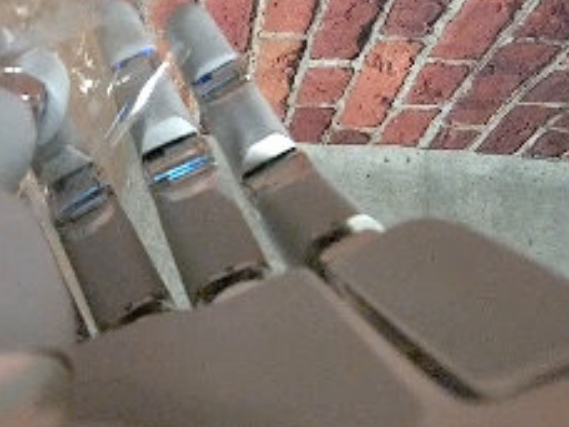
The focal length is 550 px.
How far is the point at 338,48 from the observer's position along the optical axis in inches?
29.97

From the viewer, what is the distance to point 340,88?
33.34 inches

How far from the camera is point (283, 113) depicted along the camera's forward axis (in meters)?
0.912

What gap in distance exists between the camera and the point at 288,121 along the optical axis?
93.5 centimetres

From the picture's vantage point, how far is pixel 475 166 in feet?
3.484

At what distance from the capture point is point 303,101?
875mm

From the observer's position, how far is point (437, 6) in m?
0.692

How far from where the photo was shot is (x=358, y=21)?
27.92 inches

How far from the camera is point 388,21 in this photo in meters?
0.712
